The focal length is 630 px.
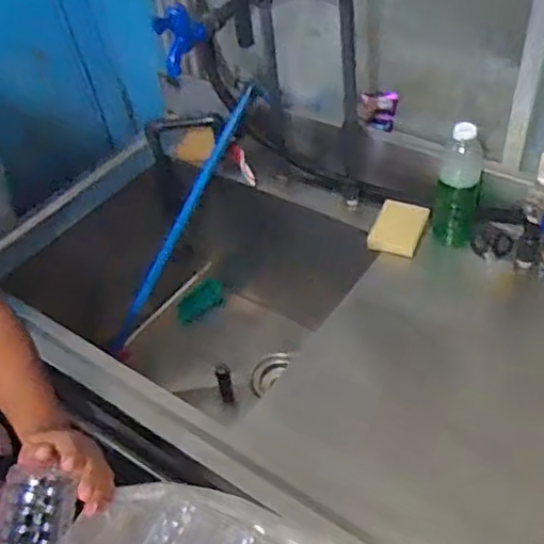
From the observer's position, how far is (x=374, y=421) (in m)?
0.90

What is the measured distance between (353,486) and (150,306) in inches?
25.29

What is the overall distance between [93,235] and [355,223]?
1.641 feet

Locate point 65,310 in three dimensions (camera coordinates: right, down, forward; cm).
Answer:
(-39.9, 7.5, 122.6)

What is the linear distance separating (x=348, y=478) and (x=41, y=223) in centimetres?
70.0

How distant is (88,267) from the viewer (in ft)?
4.03

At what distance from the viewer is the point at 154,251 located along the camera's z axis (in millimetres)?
1291

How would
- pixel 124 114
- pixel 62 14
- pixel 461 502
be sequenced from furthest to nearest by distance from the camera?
pixel 124 114, pixel 62 14, pixel 461 502

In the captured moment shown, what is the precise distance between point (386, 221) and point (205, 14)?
0.63m

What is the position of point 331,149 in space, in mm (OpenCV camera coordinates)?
(103, -212, 1093)

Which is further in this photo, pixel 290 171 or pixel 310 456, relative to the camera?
pixel 290 171

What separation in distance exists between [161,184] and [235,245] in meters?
0.26

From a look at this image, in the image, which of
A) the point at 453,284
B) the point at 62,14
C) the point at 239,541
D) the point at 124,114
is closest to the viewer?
the point at 239,541

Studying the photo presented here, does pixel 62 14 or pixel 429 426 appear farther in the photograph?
pixel 62 14

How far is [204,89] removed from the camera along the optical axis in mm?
1312

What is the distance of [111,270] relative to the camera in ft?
4.14

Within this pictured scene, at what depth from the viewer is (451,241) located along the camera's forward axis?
995 mm

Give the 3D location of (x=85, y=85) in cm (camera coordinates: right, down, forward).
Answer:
(-37.4, -37.4, 127.5)

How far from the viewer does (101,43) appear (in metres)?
1.30

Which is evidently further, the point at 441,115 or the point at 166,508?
the point at 441,115

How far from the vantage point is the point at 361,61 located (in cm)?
116.1

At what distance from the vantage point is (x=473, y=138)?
877 mm

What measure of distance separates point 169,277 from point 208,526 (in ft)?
2.77
